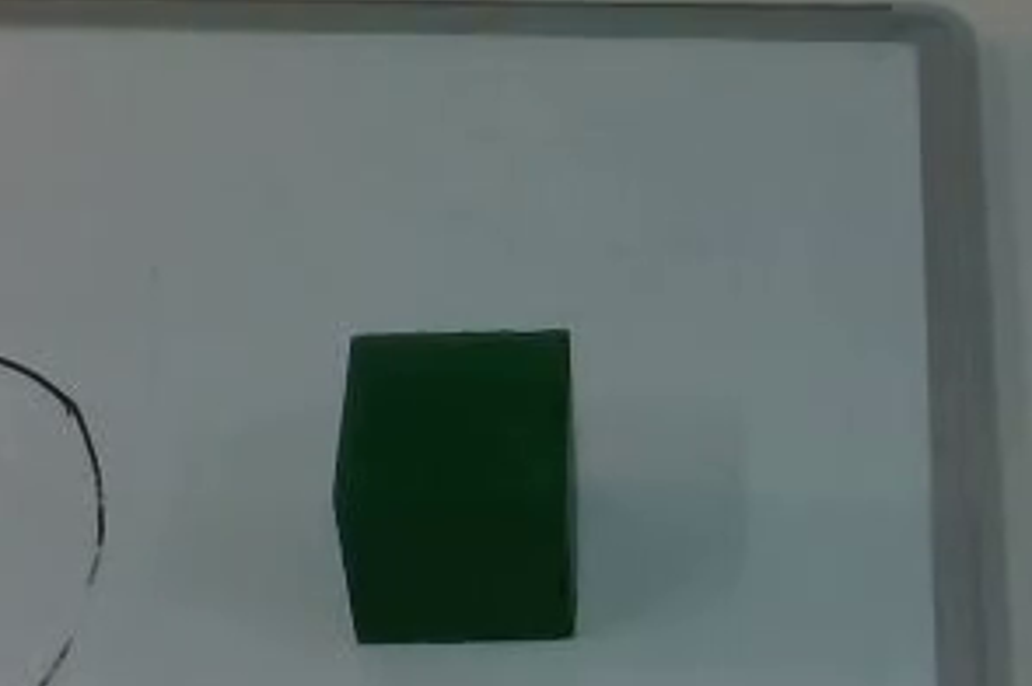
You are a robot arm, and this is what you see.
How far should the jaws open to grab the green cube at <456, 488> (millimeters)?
Roughly 48 mm.
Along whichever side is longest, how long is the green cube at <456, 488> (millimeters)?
Roughly 67 mm.
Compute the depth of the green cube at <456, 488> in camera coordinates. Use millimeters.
Roughly 435 mm.
